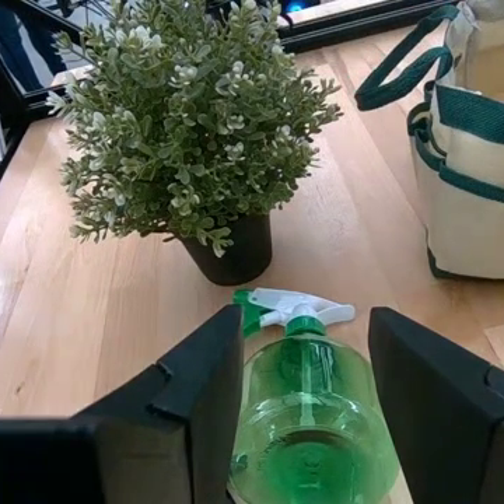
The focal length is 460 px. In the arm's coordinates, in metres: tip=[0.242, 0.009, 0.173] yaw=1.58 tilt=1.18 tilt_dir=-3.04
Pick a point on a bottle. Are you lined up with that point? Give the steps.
Bottle: at (307, 412)
Where the gripper would land if it went straight down: below the picture
Offset right in the picture ≈ -0.016 m
Offset up in the picture ≈ 0.031 m
Picture right, in the arm's axes = (cos(yaw), sin(yaw)) = (cos(1.58), sin(1.58)) = (-0.009, 1.000)
Picture up, in the arm's axes = (-sin(yaw), cos(yaw)) = (-1.000, -0.009)
Move = offset right × picture right + offset up × picture up = -0.016 × (-0.009, 1.000) + 0.031 × (-1.000, -0.009) = (-0.031, -0.016) m
Goal = tip + move = (0.242, 0.009) + (-0.031, -0.016) = (0.211, -0.007) m
Length of the move = √((-0.031)² + (-0.016)²) = 0.035 m
Lined up (within 0.02 m)? 0.035 ≥ 0.02, so no
